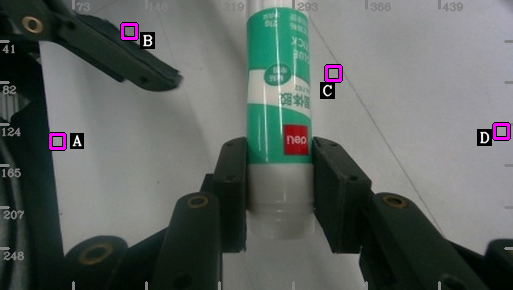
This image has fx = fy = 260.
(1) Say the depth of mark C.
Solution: 15.0cm
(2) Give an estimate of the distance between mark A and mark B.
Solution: 9.7cm
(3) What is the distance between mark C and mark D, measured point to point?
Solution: 8.4cm
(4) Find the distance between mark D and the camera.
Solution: 12.3cm
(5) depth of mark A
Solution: 18.7cm
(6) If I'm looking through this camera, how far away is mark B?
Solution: 19.8cm
